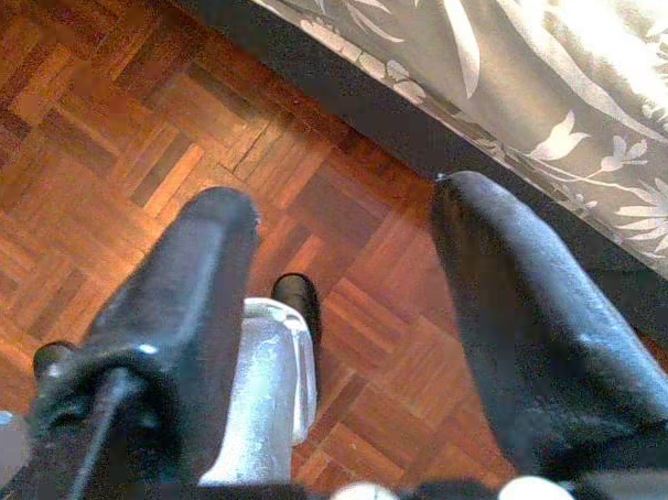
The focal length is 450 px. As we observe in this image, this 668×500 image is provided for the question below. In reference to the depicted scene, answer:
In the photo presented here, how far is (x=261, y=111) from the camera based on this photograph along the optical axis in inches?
26.53

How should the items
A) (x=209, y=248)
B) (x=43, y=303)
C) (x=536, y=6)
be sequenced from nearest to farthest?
1. (x=209, y=248)
2. (x=536, y=6)
3. (x=43, y=303)

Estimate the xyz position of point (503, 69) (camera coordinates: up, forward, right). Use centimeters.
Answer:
(13.2, 31.8, 12.3)

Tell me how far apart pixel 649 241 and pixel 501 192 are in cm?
38.7

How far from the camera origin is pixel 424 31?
1.083 ft

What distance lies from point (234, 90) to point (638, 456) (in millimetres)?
699

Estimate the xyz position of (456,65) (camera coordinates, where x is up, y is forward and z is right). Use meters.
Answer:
(0.144, 0.339, 0.095)

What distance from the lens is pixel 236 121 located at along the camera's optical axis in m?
0.674

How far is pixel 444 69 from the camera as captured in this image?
1.159ft

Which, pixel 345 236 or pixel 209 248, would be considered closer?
pixel 209 248

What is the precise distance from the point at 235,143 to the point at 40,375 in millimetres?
436

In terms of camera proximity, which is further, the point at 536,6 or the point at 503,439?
the point at 536,6

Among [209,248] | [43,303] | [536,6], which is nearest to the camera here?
[209,248]

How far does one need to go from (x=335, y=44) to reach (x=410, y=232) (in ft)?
1.055

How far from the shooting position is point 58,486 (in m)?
0.050

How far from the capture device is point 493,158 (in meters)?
0.439

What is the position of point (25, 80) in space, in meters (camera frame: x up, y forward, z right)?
(0.260, 0.672, -0.473)

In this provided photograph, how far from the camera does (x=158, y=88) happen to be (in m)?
0.673

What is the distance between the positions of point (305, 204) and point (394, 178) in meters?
0.141

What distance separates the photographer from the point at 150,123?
2.207 ft

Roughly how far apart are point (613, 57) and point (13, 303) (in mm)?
789

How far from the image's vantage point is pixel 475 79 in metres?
0.339
